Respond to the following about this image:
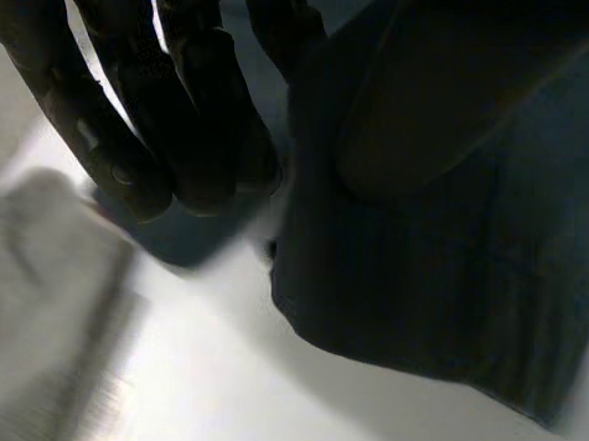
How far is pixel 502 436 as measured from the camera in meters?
0.199

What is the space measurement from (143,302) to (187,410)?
0.082m

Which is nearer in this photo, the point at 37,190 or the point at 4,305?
the point at 4,305

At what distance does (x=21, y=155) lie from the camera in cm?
61.6

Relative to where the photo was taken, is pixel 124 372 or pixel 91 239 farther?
pixel 91 239

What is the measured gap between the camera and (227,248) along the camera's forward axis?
0.946 feet

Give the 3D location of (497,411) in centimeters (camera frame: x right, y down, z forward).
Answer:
(8.3, 7.8, 20.4)

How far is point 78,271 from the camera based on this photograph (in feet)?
1.040

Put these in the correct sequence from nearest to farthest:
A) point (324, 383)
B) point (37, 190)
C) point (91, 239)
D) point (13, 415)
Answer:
point (324, 383) → point (13, 415) → point (91, 239) → point (37, 190)

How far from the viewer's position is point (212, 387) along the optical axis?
250 mm

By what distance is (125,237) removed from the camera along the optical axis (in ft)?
1.066

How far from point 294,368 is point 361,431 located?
42 millimetres

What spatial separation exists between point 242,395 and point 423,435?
3.41 inches

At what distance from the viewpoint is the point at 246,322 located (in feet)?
0.857

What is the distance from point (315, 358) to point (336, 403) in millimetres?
23

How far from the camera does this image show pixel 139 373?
275 millimetres

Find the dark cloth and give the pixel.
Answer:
[455, 279]

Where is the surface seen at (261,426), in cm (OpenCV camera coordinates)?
(-1.6, 9.8, 22.9)
